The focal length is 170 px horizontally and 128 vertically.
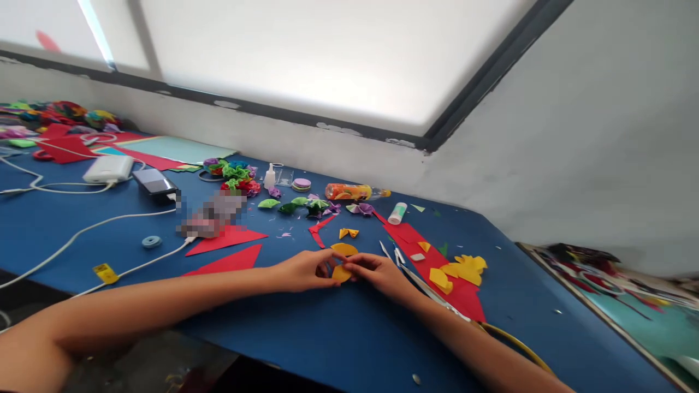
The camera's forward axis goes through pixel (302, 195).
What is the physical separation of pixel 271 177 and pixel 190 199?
8.36 inches

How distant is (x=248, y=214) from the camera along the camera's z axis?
41.3cm

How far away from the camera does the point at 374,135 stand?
553 millimetres

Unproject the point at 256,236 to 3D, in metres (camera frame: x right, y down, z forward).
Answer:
(-0.095, 0.111, 0.355)

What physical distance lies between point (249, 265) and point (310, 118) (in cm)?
57.1

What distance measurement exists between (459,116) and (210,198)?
72.0cm

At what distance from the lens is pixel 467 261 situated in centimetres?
37.8

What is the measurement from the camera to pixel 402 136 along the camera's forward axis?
0.540 m

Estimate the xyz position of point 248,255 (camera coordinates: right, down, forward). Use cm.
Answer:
(-9.9, 14.6, 31.9)

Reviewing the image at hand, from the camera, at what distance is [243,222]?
1.279 feet

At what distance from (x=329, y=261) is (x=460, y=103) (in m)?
0.610

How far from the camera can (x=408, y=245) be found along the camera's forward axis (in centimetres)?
40.6

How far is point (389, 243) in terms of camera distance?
40.1cm

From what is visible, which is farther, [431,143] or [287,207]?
[431,143]

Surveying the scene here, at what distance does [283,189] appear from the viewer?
528mm

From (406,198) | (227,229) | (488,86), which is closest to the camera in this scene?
(227,229)

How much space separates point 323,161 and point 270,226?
402 mm

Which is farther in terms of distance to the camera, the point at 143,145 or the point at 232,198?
the point at 143,145

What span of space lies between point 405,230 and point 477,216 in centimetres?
36.8

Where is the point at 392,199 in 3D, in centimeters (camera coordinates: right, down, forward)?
(31.2, 1.9, 59.4)

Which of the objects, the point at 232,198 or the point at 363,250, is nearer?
the point at 363,250

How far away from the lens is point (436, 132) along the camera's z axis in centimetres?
51.3

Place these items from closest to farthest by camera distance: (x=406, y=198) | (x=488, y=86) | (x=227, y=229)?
1. (x=227, y=229)
2. (x=488, y=86)
3. (x=406, y=198)
